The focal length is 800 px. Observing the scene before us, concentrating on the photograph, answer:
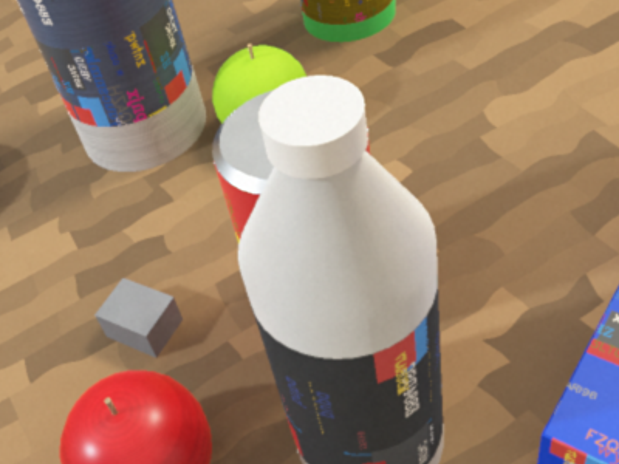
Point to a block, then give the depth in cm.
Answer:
(140, 317), 40.7 cm

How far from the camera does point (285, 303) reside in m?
0.25

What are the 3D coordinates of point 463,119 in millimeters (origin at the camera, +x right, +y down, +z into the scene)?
(93, -69, 502)

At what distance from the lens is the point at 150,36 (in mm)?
451

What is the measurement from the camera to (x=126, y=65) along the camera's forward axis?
0.45 meters

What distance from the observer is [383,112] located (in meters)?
0.52

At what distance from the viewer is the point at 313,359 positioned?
26.9 cm

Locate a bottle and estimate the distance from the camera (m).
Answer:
[345,297], 0.247 m

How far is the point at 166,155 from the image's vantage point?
1.672 feet

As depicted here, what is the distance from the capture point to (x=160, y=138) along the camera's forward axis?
0.50 meters

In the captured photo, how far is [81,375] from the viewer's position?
1.357ft

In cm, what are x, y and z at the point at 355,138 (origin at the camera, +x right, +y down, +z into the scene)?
(1.2, -2.6, 22.3)
